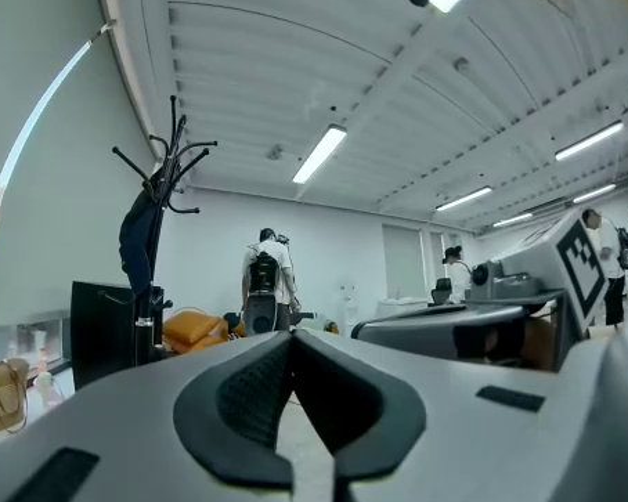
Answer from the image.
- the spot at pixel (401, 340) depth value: 11.8 cm
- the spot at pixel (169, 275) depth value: 255.5 cm
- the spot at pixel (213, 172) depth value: 294.5 cm
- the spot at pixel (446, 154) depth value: 255.2 cm
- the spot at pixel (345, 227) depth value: 402.3 cm
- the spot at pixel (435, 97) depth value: 162.5 cm
